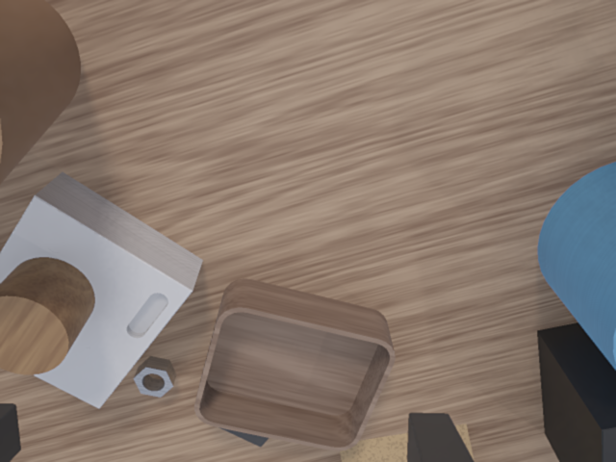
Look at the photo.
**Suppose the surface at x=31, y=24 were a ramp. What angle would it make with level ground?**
83°

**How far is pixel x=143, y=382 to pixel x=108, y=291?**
7.8 cm

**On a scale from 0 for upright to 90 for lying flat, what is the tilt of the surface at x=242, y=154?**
90°

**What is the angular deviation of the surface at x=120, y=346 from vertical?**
90°

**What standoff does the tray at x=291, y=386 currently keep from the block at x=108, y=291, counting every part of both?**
1.9 cm

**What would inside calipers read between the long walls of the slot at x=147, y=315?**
0.9 cm

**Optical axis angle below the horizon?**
64°

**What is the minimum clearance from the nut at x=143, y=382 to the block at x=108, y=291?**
0.8 cm

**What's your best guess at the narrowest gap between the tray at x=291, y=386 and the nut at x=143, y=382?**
1.5 cm

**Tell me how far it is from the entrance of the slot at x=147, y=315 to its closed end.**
0.4 cm

